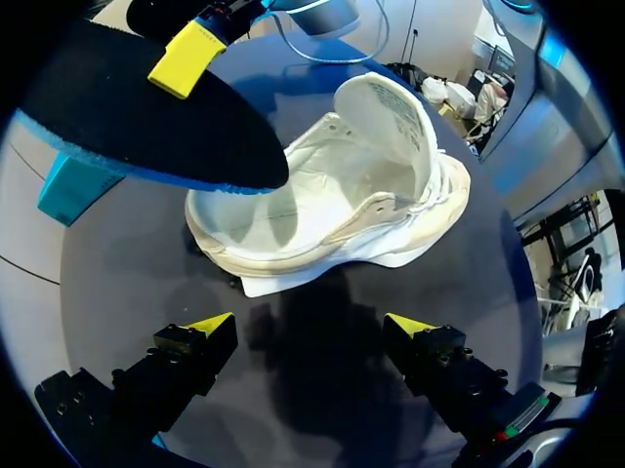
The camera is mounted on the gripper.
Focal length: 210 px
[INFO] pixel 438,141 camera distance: 0.273 m.
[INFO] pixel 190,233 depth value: 0.228 m.
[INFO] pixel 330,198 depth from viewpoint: 0.197 m.
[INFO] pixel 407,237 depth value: 0.165 m.
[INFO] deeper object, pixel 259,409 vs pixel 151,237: Pixel 151,237.
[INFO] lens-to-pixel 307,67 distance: 0.366 m.
